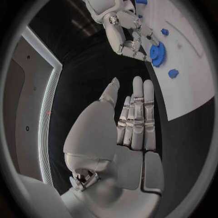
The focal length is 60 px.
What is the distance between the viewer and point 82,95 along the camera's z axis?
807 millimetres

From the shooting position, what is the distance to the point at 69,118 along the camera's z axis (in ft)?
2.428

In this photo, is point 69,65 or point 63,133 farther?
point 69,65

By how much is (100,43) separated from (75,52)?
2.236 feet

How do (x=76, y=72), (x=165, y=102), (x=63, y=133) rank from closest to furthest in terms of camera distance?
(x=165, y=102) → (x=63, y=133) → (x=76, y=72)

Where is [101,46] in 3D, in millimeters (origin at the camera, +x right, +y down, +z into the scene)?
(-196, -1093, 1114)

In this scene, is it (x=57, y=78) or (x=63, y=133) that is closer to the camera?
(x=63, y=133)

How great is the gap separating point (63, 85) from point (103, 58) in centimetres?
87.8

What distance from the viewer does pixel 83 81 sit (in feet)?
2.934

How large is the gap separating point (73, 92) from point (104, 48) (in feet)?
3.124

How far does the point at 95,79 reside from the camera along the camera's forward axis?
839 millimetres

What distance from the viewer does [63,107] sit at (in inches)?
32.68

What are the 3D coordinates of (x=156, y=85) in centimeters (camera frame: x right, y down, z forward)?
(17.9, -7.3, 19.5)

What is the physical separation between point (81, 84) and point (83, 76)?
14.4 cm

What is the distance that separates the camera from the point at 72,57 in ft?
4.334

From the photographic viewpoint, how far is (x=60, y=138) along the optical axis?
67.2 cm

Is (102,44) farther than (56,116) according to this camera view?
Yes

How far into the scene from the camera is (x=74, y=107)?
77.7cm

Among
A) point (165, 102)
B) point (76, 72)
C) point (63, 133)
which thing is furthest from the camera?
point (76, 72)

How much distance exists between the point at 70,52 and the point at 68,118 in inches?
57.49

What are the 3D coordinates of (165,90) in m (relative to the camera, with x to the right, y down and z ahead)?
(0.178, -0.046, 0.149)

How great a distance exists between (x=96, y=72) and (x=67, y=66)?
3.383 ft

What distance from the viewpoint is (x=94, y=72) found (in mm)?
889
